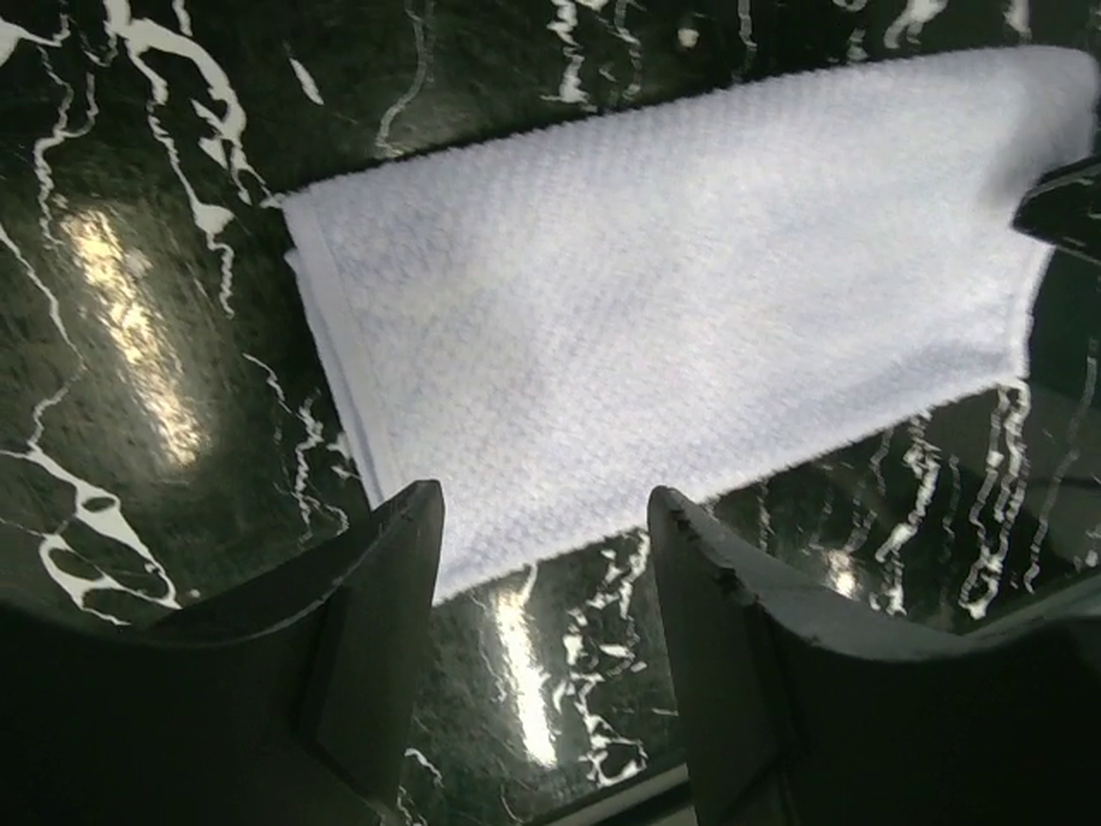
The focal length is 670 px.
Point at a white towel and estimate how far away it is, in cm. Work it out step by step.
Pixel: (697, 293)
Opposite edges: (337, 406), (1031, 183)
Size in the image = √((1031 − 337)² + (406 − 183)²) = 729 px
True size ≈ 23.0 cm
Depth = focal length × true size / size in the image = 670 × 23.0 / 729 = 21.1 cm
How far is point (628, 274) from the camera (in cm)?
19.3
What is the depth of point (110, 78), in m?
0.144
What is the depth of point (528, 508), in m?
0.214
